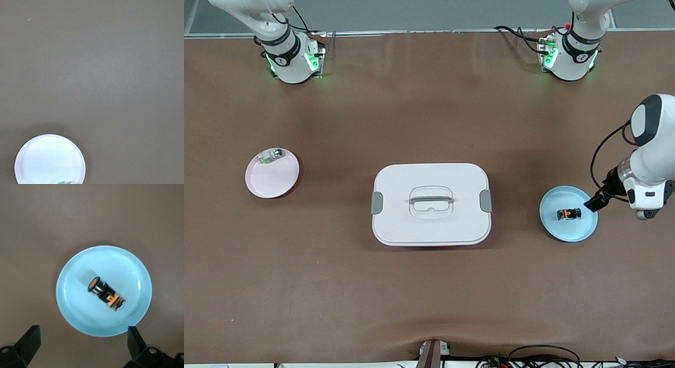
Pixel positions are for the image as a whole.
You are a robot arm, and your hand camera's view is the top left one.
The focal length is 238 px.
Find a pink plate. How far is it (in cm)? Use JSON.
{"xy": [45, 158], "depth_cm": 62.7}
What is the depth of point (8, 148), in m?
0.631
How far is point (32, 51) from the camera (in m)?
0.600
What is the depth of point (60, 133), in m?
0.624
